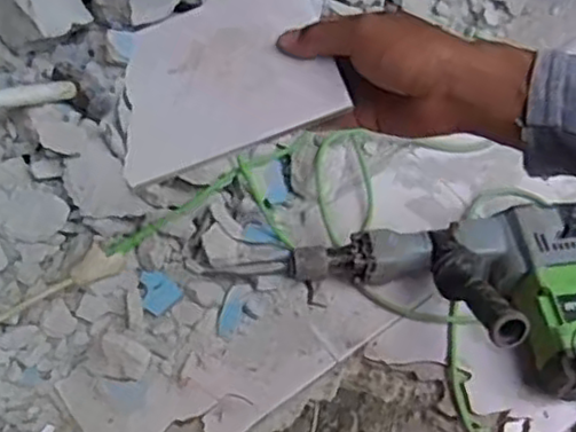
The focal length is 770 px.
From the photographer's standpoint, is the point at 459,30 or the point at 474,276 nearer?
the point at 474,276

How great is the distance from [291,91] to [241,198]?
0.532m

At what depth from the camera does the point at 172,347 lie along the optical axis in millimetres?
967

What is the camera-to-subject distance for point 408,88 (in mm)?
518

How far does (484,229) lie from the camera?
102.8 cm

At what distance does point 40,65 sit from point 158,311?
476mm

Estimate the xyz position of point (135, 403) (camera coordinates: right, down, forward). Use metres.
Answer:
(-0.188, 0.231, 0.932)

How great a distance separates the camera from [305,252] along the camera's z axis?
1.004 meters

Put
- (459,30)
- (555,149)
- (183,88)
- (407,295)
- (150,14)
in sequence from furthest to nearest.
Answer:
(459,30) → (150,14) → (407,295) → (183,88) → (555,149)

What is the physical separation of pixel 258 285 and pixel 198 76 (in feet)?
1.612

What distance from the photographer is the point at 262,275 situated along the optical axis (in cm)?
102.3

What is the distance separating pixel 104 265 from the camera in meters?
0.953

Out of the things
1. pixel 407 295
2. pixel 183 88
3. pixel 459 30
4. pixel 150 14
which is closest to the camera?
pixel 183 88

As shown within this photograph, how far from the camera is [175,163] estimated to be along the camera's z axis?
0.552 m

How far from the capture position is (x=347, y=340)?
1.010 metres

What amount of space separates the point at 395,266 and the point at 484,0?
623 mm

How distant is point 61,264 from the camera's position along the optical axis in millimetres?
1019

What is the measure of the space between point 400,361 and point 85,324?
16.09 inches

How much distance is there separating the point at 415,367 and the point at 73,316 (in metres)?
0.446

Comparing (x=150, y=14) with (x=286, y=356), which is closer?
(x=286, y=356)

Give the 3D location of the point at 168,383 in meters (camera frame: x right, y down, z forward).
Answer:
(-0.150, 0.209, 0.948)

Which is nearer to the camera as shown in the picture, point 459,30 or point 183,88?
point 183,88

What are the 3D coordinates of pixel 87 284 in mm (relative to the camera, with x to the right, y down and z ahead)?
(-253, 87, 955)
